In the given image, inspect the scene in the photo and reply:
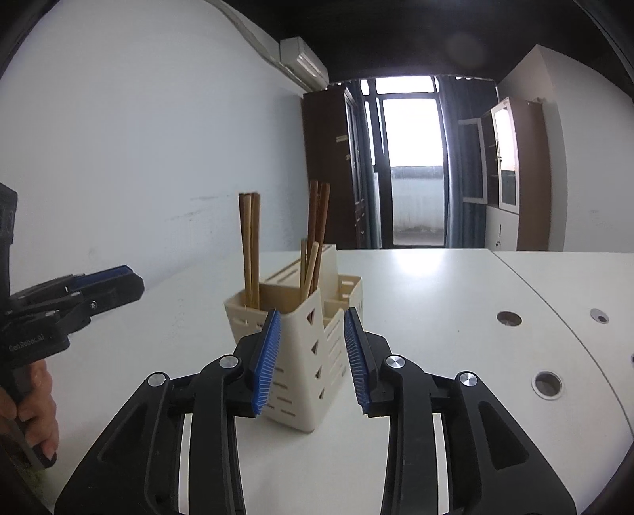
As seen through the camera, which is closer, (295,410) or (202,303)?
(295,410)

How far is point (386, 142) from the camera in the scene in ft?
8.919

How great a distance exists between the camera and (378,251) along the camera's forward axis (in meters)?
0.825

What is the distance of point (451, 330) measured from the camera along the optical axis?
0.360 meters

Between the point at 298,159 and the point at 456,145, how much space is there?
1831 mm

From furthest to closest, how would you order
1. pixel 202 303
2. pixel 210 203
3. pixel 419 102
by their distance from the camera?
pixel 419 102
pixel 210 203
pixel 202 303

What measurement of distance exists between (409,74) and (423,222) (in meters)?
1.903

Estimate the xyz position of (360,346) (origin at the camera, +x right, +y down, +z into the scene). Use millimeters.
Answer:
(18, 37, 96)

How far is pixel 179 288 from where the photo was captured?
2.195ft

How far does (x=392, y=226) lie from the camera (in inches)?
119.38

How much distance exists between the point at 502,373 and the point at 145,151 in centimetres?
112.4

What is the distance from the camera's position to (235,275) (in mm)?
750

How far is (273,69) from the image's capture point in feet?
4.667

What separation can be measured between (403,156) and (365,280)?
8.762 feet

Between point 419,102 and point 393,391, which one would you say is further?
point 419,102

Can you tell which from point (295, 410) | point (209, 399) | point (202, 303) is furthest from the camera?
point (202, 303)

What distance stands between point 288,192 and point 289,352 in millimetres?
1733

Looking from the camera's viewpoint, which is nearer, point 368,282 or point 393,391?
point 393,391

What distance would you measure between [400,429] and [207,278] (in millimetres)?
790

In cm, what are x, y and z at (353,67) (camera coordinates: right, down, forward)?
(41.1, -222.5, 216.9)

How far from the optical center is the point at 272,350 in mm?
103

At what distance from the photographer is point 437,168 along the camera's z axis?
2.614 m

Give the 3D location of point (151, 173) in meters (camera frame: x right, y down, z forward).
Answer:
(-0.615, -0.313, 0.703)
